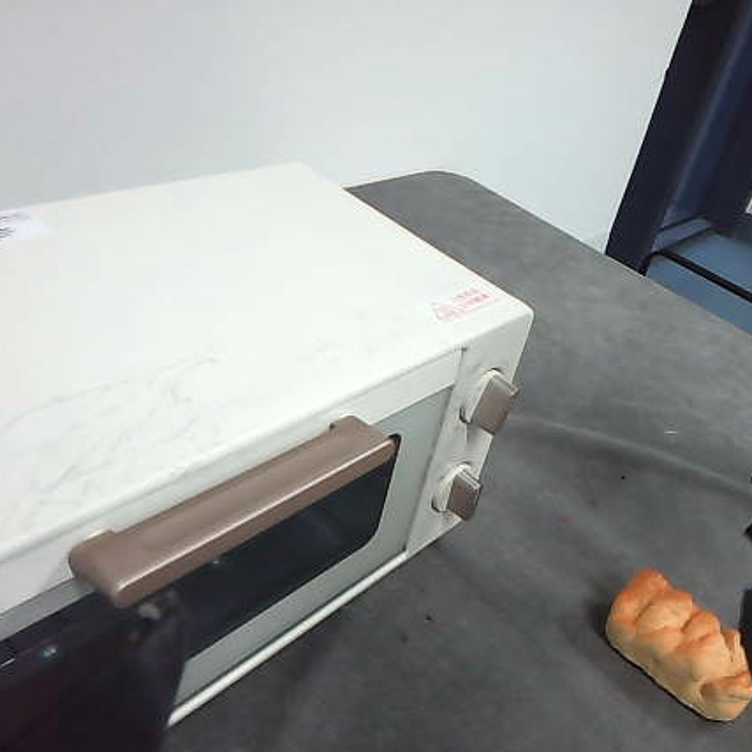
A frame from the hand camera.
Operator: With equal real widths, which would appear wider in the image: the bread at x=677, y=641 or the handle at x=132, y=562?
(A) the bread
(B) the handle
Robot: B
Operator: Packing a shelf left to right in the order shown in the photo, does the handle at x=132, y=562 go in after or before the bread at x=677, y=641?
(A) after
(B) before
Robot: B
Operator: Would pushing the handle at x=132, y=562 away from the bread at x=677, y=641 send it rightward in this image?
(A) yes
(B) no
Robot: B
